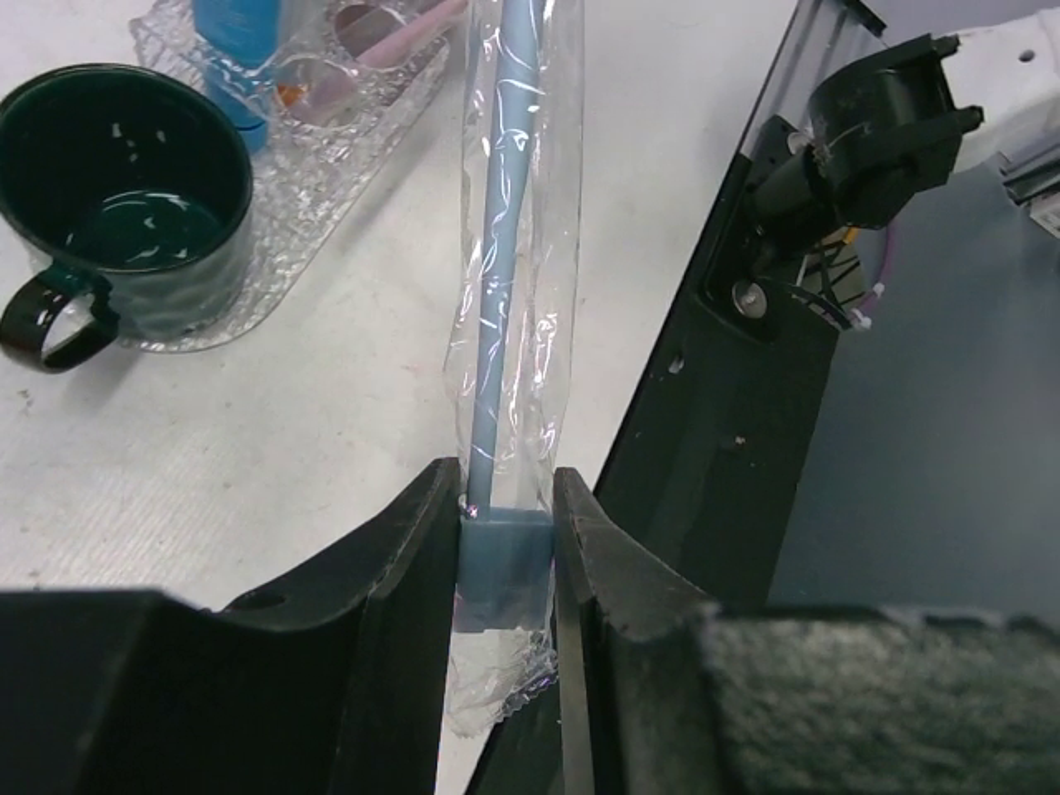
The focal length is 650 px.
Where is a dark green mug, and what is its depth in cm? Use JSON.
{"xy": [126, 181], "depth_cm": 29.9}
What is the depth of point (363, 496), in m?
0.332
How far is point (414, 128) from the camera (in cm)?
39.8
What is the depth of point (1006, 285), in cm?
61.3
